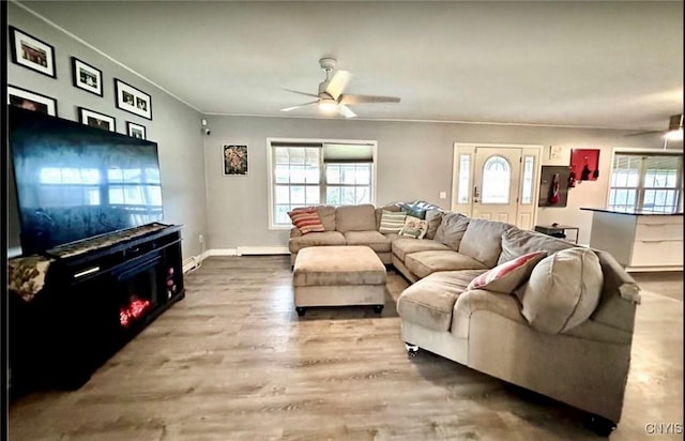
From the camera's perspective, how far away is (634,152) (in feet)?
11.4

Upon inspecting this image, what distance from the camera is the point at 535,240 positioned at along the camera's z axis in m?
2.52

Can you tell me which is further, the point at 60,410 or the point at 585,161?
the point at 585,161

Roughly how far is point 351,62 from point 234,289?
9.15 ft

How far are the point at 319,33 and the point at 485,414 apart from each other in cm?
279

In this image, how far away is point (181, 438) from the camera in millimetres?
1673

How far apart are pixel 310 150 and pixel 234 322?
3.50 meters

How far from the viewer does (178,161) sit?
4.34m

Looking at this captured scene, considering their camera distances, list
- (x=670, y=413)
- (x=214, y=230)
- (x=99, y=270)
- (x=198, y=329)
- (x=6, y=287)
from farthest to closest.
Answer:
(x=214, y=230) → (x=198, y=329) → (x=99, y=270) → (x=670, y=413) → (x=6, y=287)

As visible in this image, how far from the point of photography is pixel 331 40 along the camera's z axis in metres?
2.53

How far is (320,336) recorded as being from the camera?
2.68m

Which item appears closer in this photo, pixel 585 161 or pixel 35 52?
pixel 35 52

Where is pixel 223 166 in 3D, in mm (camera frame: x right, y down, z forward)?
(-2023, -916, 5430)

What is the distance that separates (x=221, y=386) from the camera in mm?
2061

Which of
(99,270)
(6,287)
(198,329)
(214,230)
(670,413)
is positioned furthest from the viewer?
(214,230)

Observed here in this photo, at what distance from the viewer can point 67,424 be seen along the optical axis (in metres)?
1.76

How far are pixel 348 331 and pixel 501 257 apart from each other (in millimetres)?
1531

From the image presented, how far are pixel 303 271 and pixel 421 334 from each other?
4.07 ft

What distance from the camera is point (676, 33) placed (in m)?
0.64

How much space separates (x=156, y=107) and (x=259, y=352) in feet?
10.4

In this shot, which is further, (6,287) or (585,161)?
(585,161)

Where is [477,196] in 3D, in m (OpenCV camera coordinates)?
(2.57, -0.46, 6.07)

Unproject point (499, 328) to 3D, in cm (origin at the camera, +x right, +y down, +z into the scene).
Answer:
(96, 66, 197)
